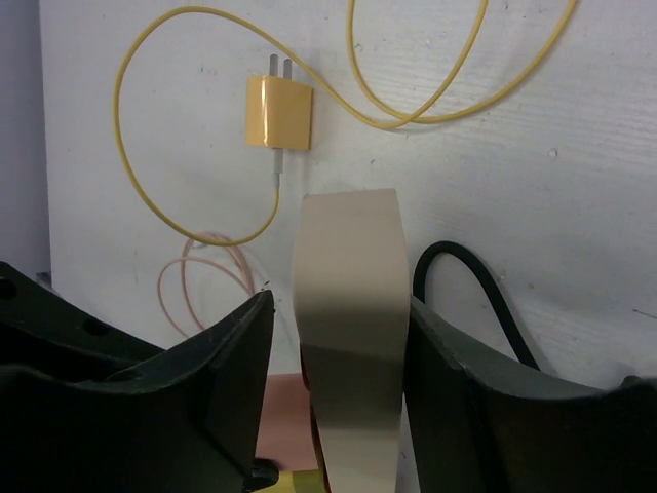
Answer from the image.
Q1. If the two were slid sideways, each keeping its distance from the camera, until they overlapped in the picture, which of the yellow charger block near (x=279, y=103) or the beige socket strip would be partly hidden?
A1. the yellow charger block

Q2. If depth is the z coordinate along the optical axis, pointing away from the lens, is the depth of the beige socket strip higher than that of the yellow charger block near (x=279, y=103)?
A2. no

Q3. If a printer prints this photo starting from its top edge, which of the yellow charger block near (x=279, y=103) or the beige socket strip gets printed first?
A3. the yellow charger block

